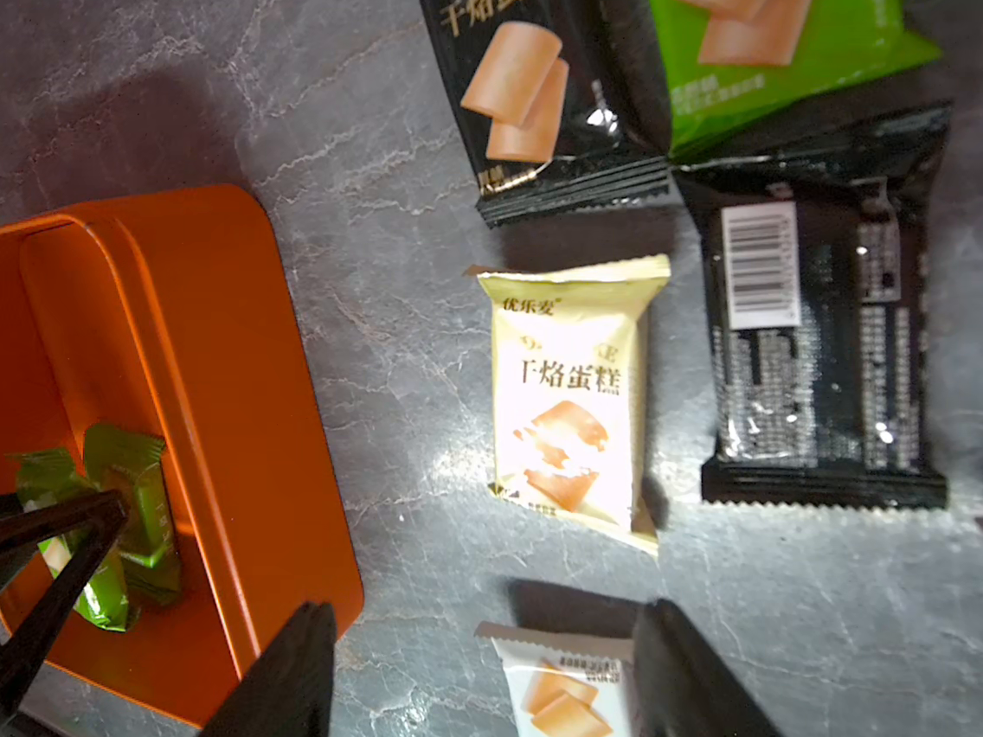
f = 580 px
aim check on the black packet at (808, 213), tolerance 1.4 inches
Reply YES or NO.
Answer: NO
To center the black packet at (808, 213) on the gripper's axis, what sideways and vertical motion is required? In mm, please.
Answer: Aligning the claw with the black packet at (808, 213) in the end effector's frame takes 71 millimeters right and 48 millimeters up.
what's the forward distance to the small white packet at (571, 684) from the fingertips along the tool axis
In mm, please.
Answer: 58 millimeters.
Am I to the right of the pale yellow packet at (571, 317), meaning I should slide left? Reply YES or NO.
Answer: NO
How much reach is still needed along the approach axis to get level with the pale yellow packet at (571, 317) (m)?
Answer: About 0.078 meters along the axis.
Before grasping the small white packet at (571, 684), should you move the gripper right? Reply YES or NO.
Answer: YES
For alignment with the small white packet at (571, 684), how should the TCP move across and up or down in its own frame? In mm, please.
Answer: It's 30 millimeters right and 101 millimeters down in the gripper's frame.
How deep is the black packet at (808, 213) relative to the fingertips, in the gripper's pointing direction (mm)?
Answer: Around 60 millimeters to go.
